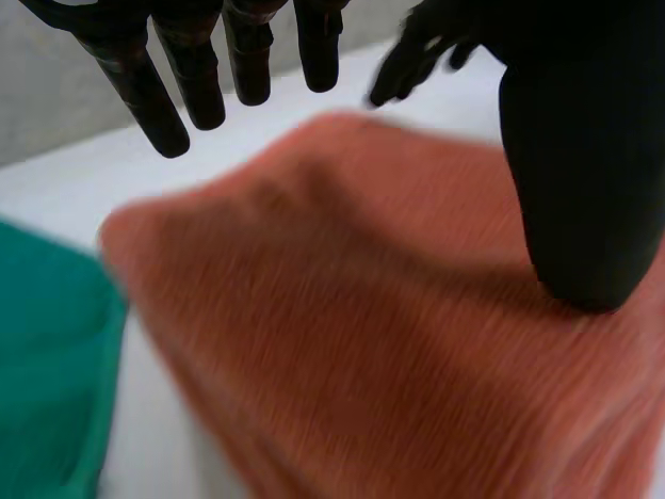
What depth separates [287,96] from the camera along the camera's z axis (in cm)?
54.1

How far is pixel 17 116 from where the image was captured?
1.678 ft

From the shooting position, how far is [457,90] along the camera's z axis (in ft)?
1.841

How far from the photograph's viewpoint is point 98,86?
0.539m

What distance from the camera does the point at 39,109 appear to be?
520 millimetres

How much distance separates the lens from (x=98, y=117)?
0.554m

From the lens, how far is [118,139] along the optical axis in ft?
1.716

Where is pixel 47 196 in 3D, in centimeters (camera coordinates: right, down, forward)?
(-27.9, -5.2, 40.7)

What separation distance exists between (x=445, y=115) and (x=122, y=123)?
43.1 cm

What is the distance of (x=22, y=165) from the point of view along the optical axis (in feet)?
1.677

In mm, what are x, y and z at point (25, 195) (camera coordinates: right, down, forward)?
(-312, -55, 421)

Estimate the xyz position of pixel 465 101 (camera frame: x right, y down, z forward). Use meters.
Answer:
(0.171, -0.190, 0.536)

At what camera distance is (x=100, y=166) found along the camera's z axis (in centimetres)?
44.9
